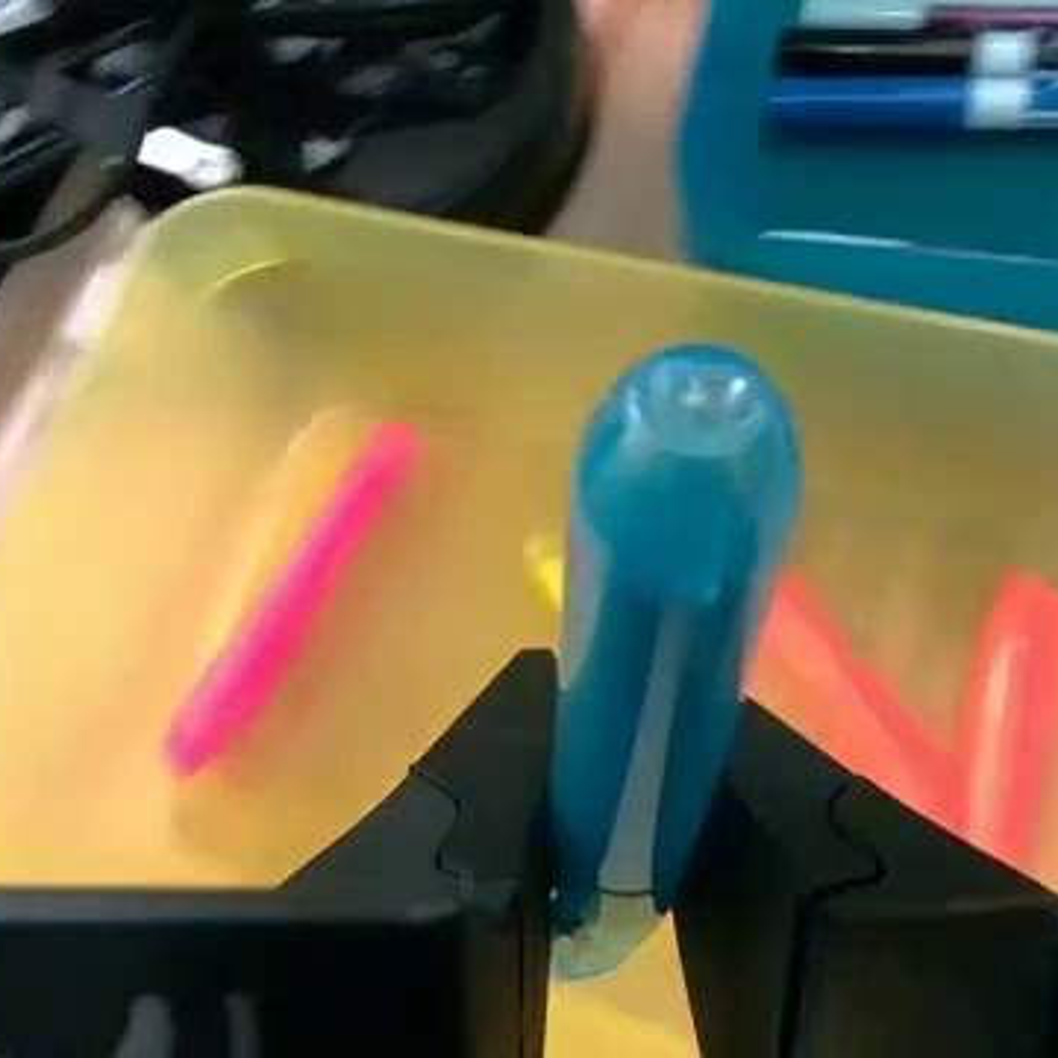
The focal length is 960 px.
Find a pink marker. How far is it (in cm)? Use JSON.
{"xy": [289, 636], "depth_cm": 20.9}
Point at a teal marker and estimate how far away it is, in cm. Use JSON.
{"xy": [668, 589], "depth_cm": 5.6}
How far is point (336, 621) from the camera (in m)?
0.213
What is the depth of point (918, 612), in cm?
19.3
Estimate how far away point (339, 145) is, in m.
0.214
